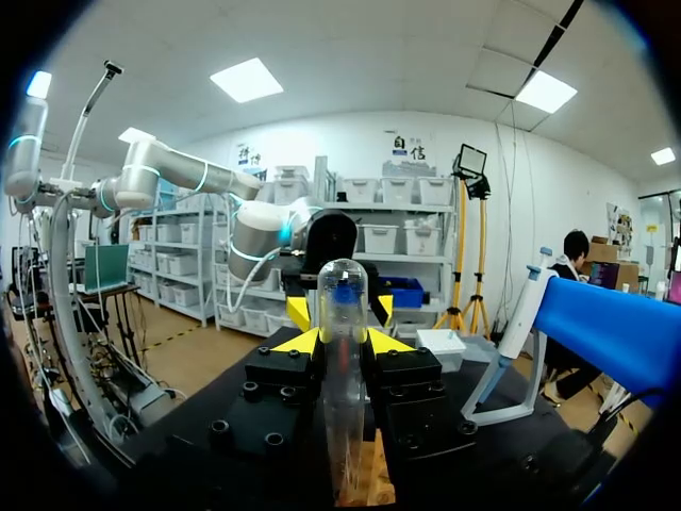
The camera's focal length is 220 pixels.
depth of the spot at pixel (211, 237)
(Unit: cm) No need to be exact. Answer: 239 centimeters
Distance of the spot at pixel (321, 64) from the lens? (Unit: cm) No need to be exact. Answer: 152 centimeters
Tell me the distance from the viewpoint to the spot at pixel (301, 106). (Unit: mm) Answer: 2252 millimeters
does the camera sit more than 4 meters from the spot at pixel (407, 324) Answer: No
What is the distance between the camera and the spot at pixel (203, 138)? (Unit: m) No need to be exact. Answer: 2.78 meters
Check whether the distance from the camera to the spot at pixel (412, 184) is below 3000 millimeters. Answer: Yes
